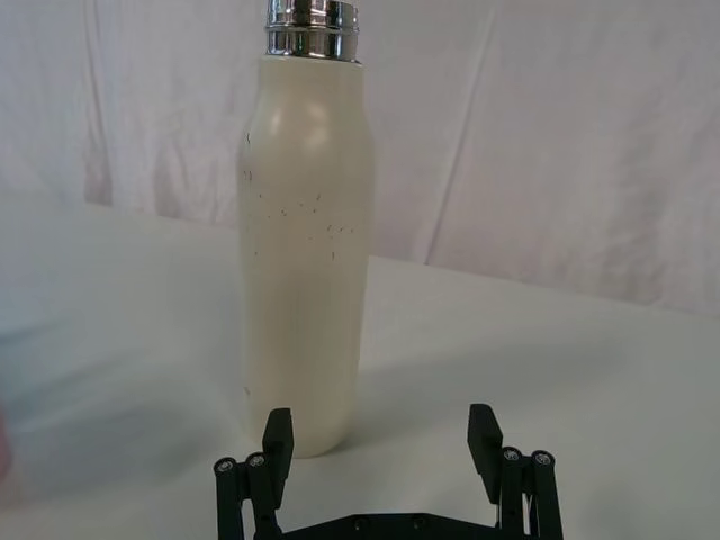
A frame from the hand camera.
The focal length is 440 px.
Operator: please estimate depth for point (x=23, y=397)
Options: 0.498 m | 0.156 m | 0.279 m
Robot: 0.279 m
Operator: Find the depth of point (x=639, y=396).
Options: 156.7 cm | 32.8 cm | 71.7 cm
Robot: 32.8 cm
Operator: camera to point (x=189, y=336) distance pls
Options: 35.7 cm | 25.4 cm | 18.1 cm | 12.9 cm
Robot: 35.7 cm
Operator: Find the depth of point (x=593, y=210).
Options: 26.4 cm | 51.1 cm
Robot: 51.1 cm
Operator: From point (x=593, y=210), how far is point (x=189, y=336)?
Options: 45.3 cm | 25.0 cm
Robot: 45.3 cm
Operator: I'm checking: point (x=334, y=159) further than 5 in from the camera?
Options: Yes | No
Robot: Yes
